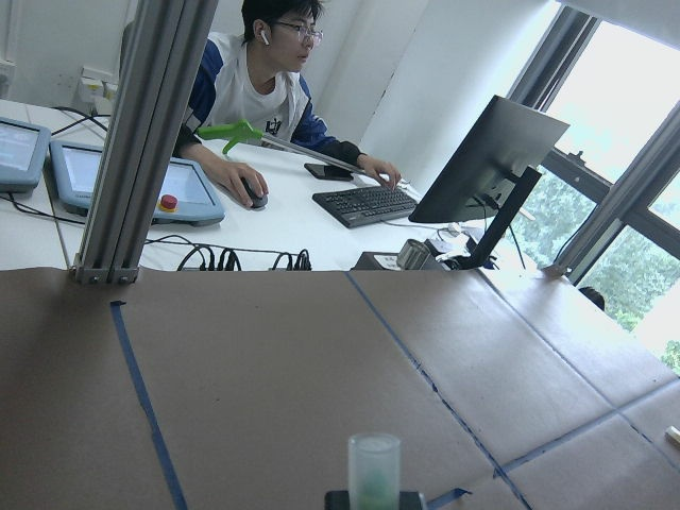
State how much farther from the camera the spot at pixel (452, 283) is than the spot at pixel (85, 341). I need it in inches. 20.6
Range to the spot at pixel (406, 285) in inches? 37.1
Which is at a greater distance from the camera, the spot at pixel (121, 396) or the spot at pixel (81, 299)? spot at pixel (81, 299)
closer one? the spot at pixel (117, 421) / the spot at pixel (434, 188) spot at pixel (117, 421)
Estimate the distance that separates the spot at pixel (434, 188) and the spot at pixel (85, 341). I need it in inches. 29.8
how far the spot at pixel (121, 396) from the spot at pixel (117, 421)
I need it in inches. 1.1
